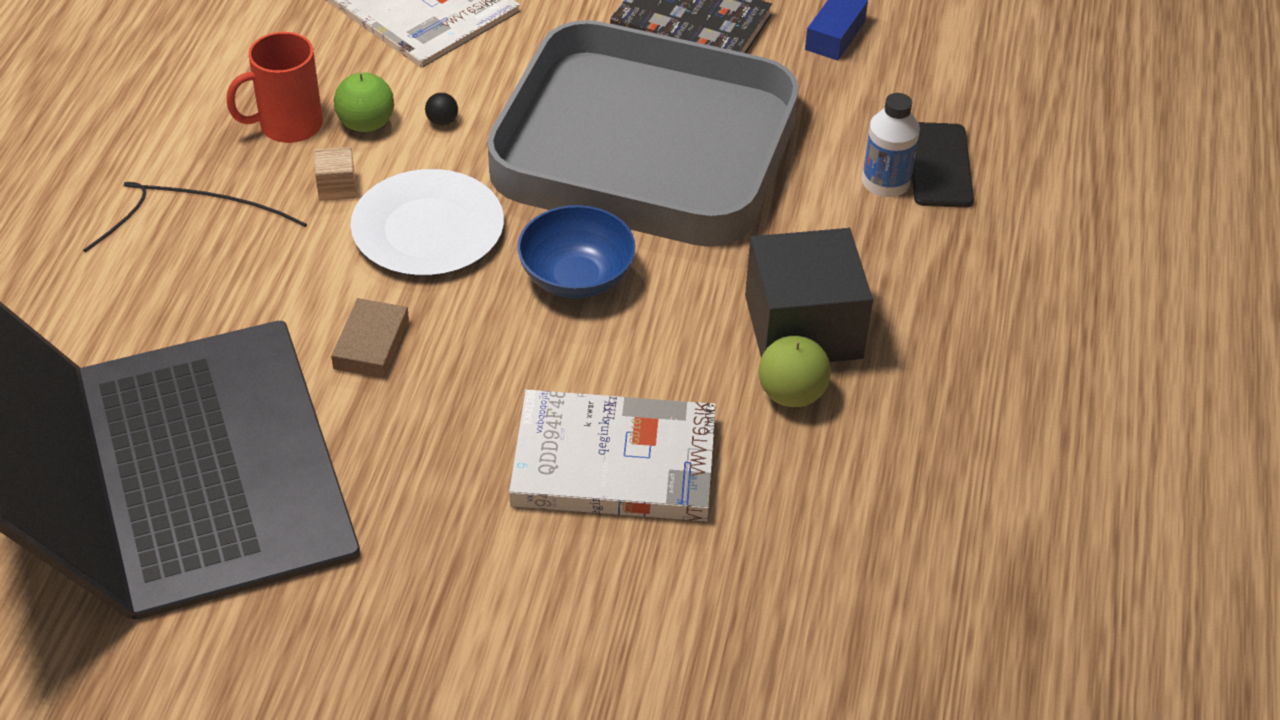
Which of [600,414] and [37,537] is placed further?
[600,414]

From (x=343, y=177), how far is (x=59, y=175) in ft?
1.105

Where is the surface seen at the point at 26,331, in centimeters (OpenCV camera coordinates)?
(-61.2, -2.8, 185.9)

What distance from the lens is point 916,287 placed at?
6.761ft

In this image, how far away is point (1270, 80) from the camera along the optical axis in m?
2.316

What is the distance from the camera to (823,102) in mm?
2269

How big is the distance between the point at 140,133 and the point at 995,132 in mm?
1018

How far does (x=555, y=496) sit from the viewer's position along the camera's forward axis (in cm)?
182.8

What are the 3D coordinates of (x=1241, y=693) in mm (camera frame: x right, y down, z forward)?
(555, 307, 1719)

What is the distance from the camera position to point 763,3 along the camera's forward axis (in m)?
2.367

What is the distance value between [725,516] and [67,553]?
2.041 ft

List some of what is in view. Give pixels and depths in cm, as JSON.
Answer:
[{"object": "tray", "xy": [645, 131], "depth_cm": 222.1}, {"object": "bowl", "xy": [576, 250], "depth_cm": 208.1}]

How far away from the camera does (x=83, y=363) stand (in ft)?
6.428

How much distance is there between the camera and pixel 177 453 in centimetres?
186.4

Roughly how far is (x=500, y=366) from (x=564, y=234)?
19.5cm

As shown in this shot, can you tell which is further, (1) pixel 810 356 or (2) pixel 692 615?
(1) pixel 810 356

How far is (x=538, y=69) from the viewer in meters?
2.252

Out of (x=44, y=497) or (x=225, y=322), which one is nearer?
(x=44, y=497)
